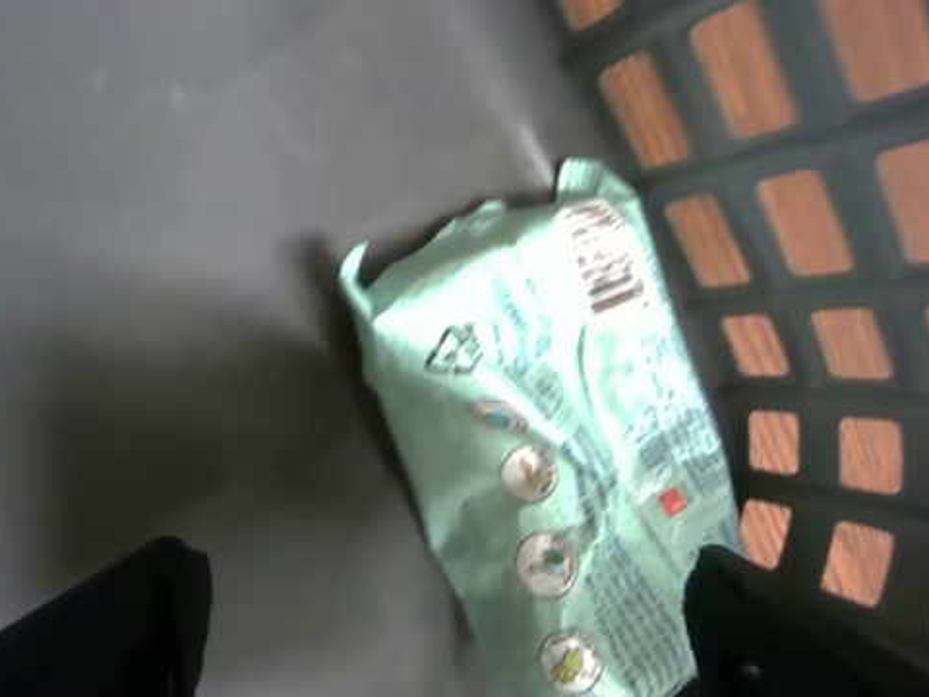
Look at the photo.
1. Report the depth value at the pale green packet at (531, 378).
A) 7.3 cm B) 12.8 cm
B
2. Move the jaws to point at the pale green packet: how far each way?
Right: 1.9 cm, up: 1.0 cm
